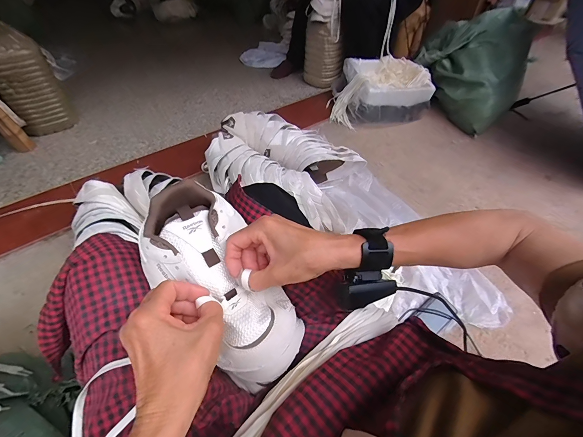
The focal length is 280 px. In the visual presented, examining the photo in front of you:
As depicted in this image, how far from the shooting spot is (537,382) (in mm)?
193

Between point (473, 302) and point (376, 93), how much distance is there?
840mm

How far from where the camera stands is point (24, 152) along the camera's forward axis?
1.032 m

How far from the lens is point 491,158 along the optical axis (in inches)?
47.58

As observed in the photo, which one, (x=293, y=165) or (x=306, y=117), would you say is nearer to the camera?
(x=293, y=165)

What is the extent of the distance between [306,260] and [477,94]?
4.380ft

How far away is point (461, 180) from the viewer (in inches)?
44.62

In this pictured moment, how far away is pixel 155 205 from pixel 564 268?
428 millimetres

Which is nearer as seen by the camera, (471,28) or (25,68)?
(25,68)

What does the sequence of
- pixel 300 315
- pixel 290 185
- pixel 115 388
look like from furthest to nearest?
1. pixel 290 185
2. pixel 300 315
3. pixel 115 388

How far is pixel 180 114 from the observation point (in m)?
1.242

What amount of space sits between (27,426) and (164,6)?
2.555 metres

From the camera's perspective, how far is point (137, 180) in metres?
0.777

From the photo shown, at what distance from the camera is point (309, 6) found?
3.912 ft

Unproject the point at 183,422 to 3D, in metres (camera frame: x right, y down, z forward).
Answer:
(-0.082, 0.154, 0.214)

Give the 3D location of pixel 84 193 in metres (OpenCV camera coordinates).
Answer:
(-0.534, -0.066, 0.732)

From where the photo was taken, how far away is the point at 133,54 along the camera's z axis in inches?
85.87

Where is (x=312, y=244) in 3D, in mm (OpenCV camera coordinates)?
(22, 27, 295)

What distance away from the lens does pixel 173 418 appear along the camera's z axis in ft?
0.686

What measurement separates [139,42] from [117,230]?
7.060ft

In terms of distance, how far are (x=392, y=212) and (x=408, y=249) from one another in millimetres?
647

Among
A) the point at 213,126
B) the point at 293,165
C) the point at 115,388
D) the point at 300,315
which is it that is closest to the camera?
the point at 115,388

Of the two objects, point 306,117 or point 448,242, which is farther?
point 306,117
